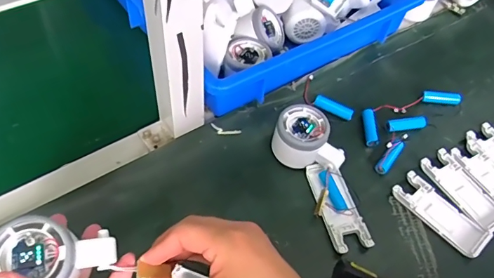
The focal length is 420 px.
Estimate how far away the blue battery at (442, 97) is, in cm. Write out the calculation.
Opposite edges: (422, 96), (461, 99)
Actual size ≈ 5.3 cm
Apparent size = √((461 − 422)² + (99 − 96)²) = 39 px
Depth = focal length × actual size ÷ apparent size = 420 × 5.3 ÷ 39 = 57.1 cm
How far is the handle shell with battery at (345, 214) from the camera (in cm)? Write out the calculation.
Opposite edges: (307, 166), (348, 251)
Actual size ≈ 10.2 cm
Apparent size = √((348 − 307)² + (251 − 166)²) = 94 px
Depth = focal length × actual size ÷ apparent size = 420 × 10.2 ÷ 94 = 45.6 cm
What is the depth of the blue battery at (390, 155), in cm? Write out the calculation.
Opposite edges: (402, 140), (378, 173)
Actual size ≈ 4.6 cm
Apparent size = √((402 − 378)² + (173 − 140)²) = 41 px
Depth = focal length × actual size ÷ apparent size = 420 × 4.6 ÷ 41 = 47.1 cm
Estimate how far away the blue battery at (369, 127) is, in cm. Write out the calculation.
Opposite edges: (367, 108), (372, 145)
Actual size ≈ 4.7 cm
Apparent size = √((372 − 367)² + (145 − 108)²) = 37 px
Depth = focal length × actual size ÷ apparent size = 420 × 4.7 ÷ 37 = 53.4 cm
